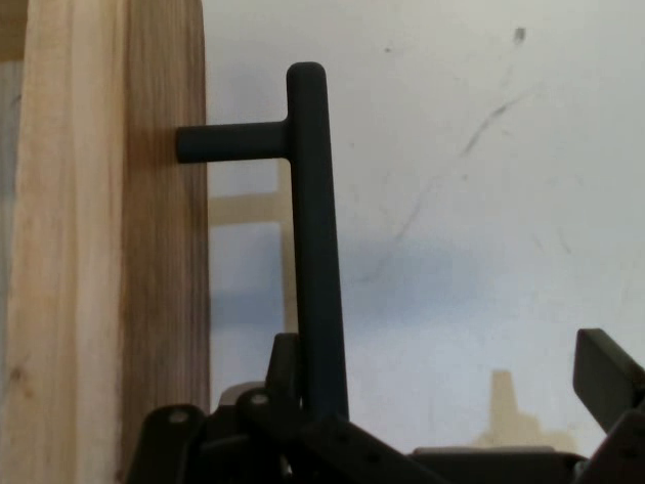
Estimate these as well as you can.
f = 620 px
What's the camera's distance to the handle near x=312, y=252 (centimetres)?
19.2 cm
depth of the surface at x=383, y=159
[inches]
11.3 in
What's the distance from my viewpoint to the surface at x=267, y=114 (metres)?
0.295 m
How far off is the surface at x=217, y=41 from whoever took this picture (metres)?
0.305 m
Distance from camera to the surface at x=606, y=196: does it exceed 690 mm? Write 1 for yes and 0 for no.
0
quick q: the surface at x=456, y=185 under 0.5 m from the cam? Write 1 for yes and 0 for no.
1
